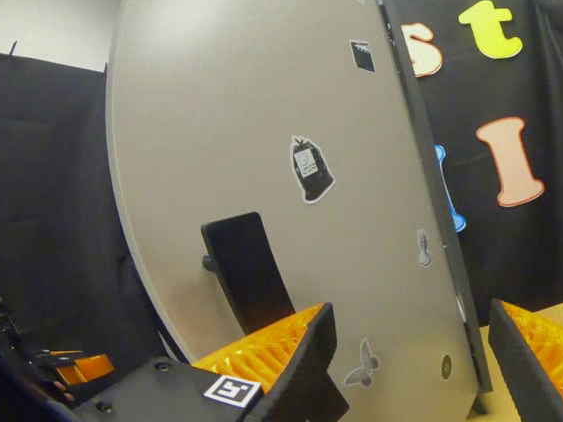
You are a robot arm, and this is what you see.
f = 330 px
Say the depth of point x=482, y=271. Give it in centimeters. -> 81.9 cm
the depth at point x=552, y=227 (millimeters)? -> 751 mm
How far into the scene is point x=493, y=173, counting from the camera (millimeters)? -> 787 mm
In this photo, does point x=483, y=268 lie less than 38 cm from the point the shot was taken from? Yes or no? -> no
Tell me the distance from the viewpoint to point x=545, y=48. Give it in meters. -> 0.657 m
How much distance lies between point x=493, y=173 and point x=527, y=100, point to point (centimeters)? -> 31.1 cm
